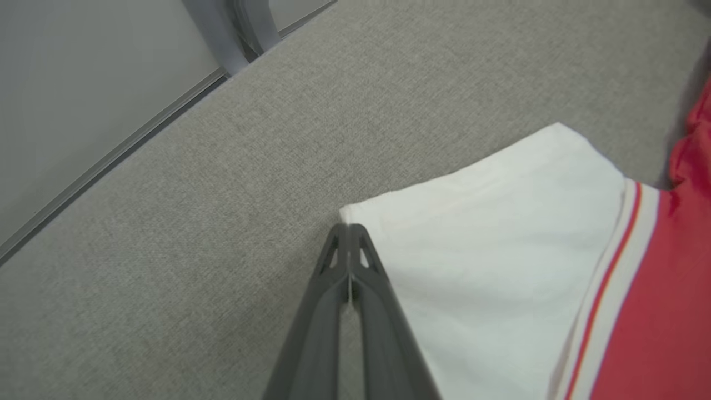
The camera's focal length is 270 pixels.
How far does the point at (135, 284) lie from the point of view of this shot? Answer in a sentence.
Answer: The distance from the camera to the point at (135, 284) comes out to 123 mm.
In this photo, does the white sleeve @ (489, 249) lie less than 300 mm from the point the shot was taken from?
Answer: yes
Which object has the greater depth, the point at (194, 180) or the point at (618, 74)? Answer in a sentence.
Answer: In terms of distance to the camera, between the point at (194, 180) and the point at (618, 74) the larger belongs to the point at (618, 74).
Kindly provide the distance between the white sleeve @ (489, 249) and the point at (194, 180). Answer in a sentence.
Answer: Going straight from the white sleeve @ (489, 249) to the point at (194, 180) covers 152 mm.
